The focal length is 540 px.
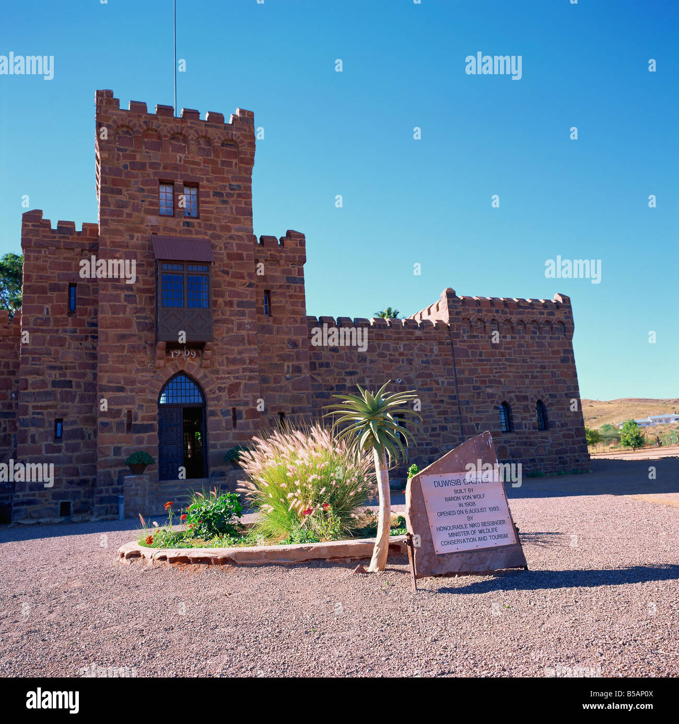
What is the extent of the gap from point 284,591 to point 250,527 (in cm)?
367

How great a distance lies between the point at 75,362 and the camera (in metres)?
15.6

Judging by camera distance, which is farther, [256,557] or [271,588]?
[256,557]

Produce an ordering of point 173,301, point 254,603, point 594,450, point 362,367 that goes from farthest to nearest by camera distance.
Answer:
1. point 594,450
2. point 362,367
3. point 173,301
4. point 254,603

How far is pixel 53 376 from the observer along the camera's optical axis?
50.1 ft

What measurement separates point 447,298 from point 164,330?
10.9 m

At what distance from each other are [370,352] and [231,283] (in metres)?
5.74

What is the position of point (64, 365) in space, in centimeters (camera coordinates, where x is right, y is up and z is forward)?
(-789, -11, 1544)

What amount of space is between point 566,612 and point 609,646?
2.73ft

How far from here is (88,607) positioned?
5.63 metres

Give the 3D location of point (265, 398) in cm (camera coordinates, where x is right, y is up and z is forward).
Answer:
(-233, -115, 1698)

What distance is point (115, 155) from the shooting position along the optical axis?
51.9ft

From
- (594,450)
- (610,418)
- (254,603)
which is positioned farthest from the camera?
(610,418)

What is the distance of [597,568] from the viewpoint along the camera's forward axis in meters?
6.12

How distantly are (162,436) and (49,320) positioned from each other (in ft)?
15.3

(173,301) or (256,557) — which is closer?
(256,557)

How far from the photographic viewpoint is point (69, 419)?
15219 millimetres

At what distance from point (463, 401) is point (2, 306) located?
79.9 feet

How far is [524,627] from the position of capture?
4320 mm

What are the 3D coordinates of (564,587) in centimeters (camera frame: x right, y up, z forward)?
(227, -227, 542)

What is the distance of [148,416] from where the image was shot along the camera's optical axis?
591 inches

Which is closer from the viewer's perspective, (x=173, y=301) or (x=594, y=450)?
(x=173, y=301)

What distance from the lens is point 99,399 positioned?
47.9ft
